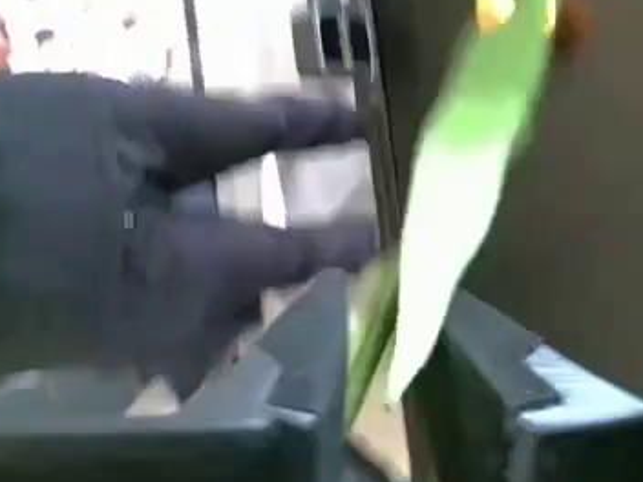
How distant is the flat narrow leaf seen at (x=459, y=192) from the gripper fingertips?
0.026 meters.
